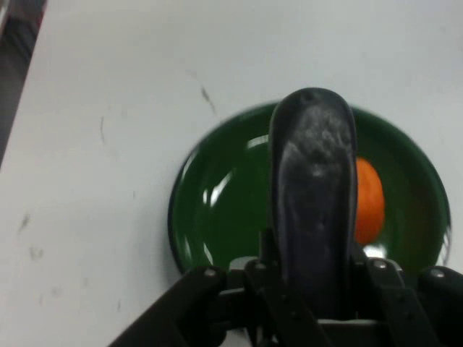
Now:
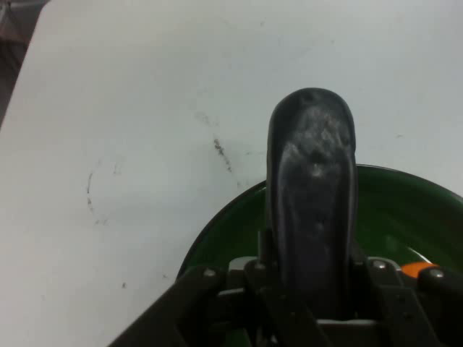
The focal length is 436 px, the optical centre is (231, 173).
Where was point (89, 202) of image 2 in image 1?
[102, 138]
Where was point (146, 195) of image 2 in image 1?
[148, 131]
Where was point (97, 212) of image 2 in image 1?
[109, 144]
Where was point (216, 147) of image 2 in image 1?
[203, 94]
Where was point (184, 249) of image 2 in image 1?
[179, 168]
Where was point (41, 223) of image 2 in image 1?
[65, 154]
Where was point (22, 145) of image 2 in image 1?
[44, 96]
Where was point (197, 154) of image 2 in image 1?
[188, 100]
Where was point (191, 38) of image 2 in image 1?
[180, 10]
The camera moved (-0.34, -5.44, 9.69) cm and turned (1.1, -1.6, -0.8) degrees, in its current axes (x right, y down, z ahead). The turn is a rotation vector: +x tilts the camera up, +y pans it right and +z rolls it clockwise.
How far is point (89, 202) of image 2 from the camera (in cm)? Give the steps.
Match in image 1: (102, 138)
Lens distortion: small
With the camera's turn undone = (102, 138) rotated by (-1.1, 1.6, 0.8) degrees = (116, 145)
Shift in y = 145 − 202 = -57 px
Pixels from centre = 145 − 173 = -28 px
Depth = (focal length × move down − pixels from centre × move ahead) ÷ shift = (436 × (-5.44) − (-28) × 9.69) ÷ (-57) = (-2371.84 − (-271.32)) ÷ (-57) = -2100.52 ÷ (-57) = 36.9 cm
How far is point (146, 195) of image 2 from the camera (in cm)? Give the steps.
Match in image 1: (148, 131)
Lens distortion: small
With the camera's turn undone = (148, 131) rotated by (-1.1, 1.6, 0.8) degrees = (161, 139)
Shift in y = 139 − 195 = -56 px
Pixels from centre = 139 − 173 = -34 px
Depth = (focal length × move down − pixels from centre × move ahead) ÷ shift = (436 × (-5.44) − (-34) × 9.69) ÷ (-56) = (-2371.84 − (-329.46)) ÷ (-56) = -2042.38 ÷ (-56) = 36.5 cm
